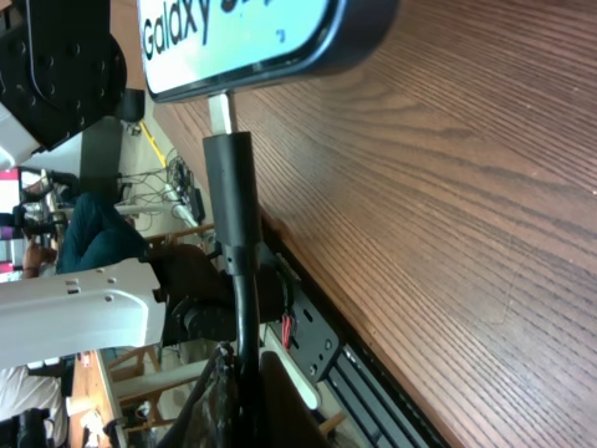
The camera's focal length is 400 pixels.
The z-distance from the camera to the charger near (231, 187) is 8.1 cm.
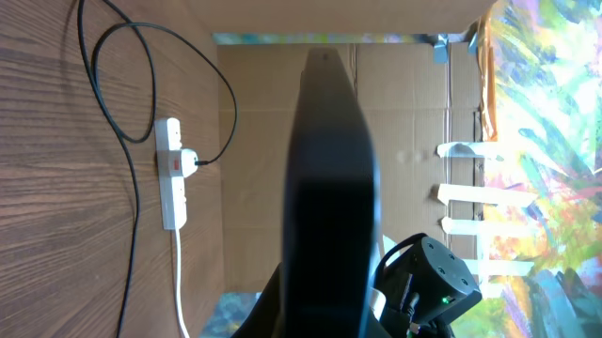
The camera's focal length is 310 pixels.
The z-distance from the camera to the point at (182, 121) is 65.7 cm.
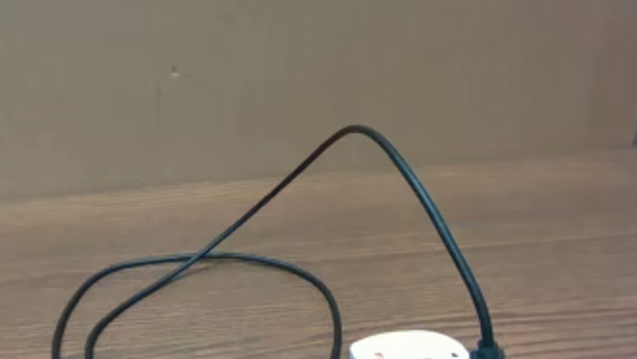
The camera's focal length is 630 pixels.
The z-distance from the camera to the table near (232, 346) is 39.1 cm.
